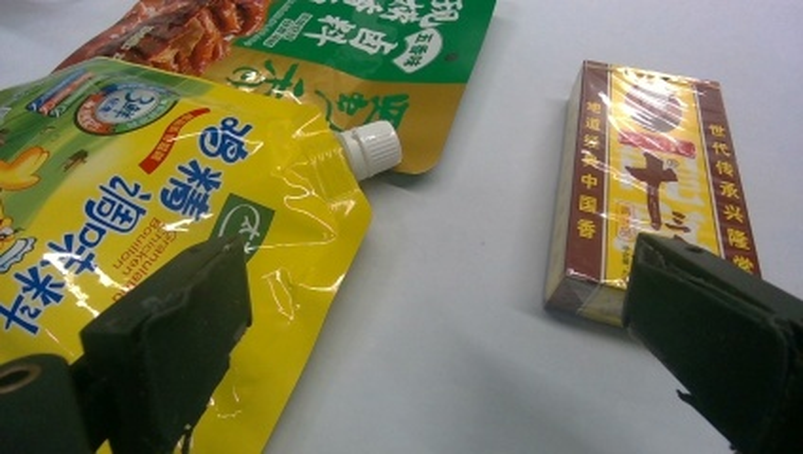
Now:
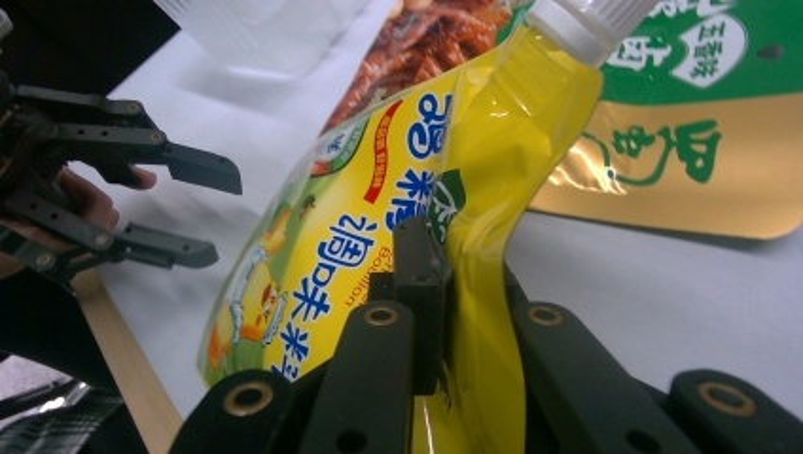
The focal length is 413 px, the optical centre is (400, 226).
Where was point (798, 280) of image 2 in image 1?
[432, 207]
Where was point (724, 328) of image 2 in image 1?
[379, 238]
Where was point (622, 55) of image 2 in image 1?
[362, 41]
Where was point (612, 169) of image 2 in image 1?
[333, 121]
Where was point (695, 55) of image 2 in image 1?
[410, 51]
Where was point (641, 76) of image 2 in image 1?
[372, 59]
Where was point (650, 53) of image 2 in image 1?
[383, 45]
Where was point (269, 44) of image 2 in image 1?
out of view
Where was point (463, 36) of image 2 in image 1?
[242, 0]
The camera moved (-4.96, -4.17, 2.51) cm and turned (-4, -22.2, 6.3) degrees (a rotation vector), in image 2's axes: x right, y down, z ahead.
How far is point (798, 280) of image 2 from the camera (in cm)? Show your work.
Same point in image 1: (432, 207)
Lens distortion: small
Corrected for the turn = (432, 207) rotated by (4, 22.2, -6.3) degrees = (603, 160)
Parallax in x = 603 - 798 = -195 px
Pixels from centre = 603 - 400 = 203 px
Depth = (focal length · move right - pixels from centre · move ahead) / parallax = (413 · (-4.96) - 203 · 2.51) / (-195) = (-2048.48 - 509.53) / (-195) = -2558.01 / (-195) = 13.1 cm
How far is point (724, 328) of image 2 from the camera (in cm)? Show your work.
Same point in image 1: (379, 238)
Lens distortion: small
Corrected for the turn = (379, 238) rotated by (4, 22.2, -6.3) degrees = (544, 202)
Parallax in x = 544 - 724 = -180 px
Pixels from centre = 544 - 400 = 144 px
Depth = (focal length · move right - pixels from centre · move ahead) / parallax = (413 · (-4.96) - 144 · 2.51) / (-180) = (-2048.48 - 361.44) / (-180) = -2409.92 / (-180) = 13.4 cm
